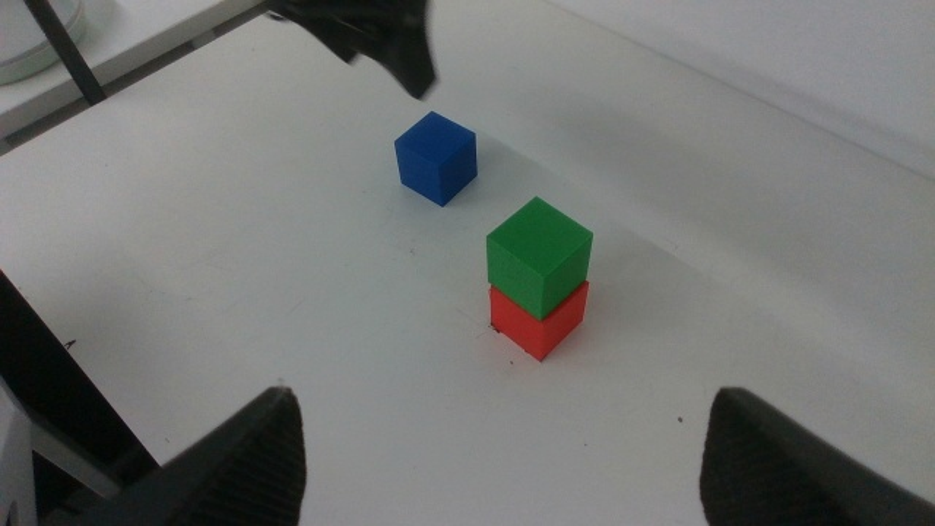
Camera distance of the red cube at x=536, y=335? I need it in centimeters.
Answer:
46.2 cm.
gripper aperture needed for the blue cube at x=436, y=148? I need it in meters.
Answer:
0.073 m.
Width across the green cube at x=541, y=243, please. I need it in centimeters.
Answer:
6.8 cm.
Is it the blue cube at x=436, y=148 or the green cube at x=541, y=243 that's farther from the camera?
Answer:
The blue cube.
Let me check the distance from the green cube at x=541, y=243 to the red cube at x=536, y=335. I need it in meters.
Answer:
0.076 m.
